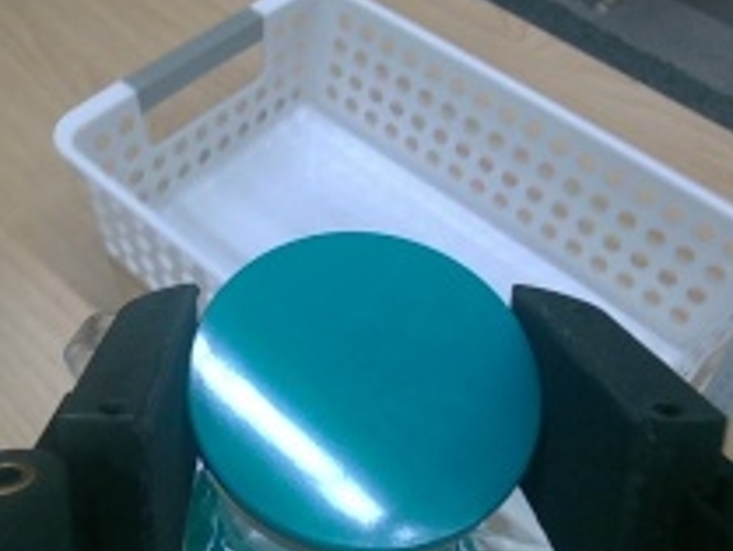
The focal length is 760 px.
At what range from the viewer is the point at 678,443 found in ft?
0.24

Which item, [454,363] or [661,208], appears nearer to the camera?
[454,363]

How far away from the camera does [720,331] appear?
0.34 m

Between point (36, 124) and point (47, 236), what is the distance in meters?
0.08

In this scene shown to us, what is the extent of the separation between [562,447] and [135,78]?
0.957 feet

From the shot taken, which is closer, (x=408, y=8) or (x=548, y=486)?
(x=548, y=486)

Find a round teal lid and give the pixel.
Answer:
[355, 391]

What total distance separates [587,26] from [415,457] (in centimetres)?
162.8

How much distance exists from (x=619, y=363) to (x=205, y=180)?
0.33 m

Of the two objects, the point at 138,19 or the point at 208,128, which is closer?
the point at 208,128

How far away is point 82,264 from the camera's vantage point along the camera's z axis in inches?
13.91

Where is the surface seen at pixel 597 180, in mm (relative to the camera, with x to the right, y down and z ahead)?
(101, -42, 350)

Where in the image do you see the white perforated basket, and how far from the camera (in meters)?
(664, 222), 0.341 meters

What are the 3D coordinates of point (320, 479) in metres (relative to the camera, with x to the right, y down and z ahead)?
(-0.005, 0.021, 0.076)

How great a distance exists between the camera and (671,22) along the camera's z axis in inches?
63.08

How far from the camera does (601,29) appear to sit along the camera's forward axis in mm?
1566

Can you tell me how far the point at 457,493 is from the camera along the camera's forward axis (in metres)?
0.08

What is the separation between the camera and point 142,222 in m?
0.30

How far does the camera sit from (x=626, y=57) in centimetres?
151.8
